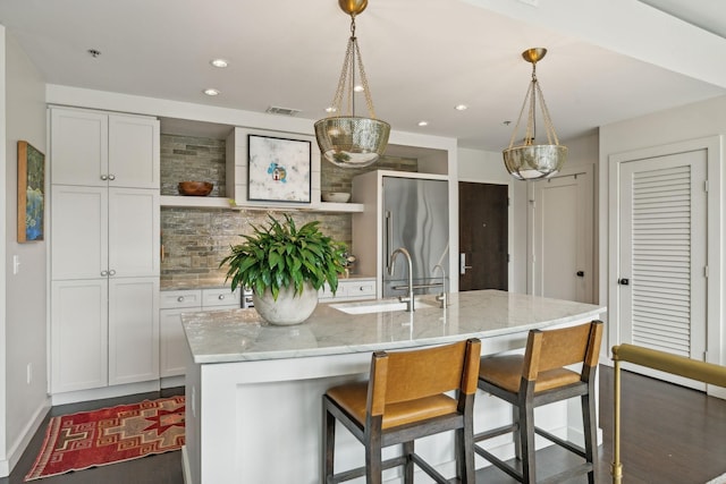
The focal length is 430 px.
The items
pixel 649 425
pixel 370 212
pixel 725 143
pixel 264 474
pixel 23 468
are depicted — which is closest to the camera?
pixel 264 474

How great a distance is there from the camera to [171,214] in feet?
14.1

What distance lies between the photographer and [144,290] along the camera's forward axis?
3680mm

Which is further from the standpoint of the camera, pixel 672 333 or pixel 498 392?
pixel 672 333

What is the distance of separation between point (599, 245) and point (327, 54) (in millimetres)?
3567

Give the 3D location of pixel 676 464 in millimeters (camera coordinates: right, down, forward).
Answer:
(1859, 1317, 2523)

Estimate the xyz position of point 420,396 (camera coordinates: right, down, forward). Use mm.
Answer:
(223, 602, 1661)

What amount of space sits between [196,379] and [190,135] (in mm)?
3315

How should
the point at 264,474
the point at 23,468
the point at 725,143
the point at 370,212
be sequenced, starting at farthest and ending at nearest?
the point at 370,212
the point at 725,143
the point at 23,468
the point at 264,474

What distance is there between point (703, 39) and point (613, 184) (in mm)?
1616

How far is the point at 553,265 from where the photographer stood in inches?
220

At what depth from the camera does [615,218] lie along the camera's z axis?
4.42 meters

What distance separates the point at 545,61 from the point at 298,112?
2.22 metres

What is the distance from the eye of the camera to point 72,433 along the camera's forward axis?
9.64ft

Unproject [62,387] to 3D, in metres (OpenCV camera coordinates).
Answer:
(-2.41, 1.16, 3.41)

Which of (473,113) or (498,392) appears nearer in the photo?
(498,392)

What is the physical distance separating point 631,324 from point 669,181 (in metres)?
1.45

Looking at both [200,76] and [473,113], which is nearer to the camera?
[200,76]

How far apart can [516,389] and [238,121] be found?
3322 mm

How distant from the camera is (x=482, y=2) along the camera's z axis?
2.18m

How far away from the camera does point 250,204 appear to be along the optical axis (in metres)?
4.10

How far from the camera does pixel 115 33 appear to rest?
2533 mm

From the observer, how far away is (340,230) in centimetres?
518
